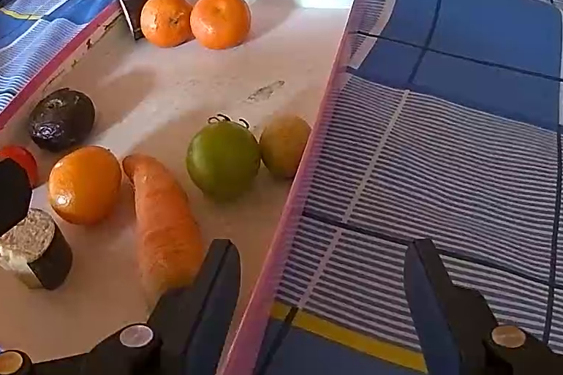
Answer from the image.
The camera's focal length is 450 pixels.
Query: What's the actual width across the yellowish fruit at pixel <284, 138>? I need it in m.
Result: 0.021 meters.
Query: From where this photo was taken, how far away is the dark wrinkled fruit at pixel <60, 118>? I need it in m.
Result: 0.223 meters.
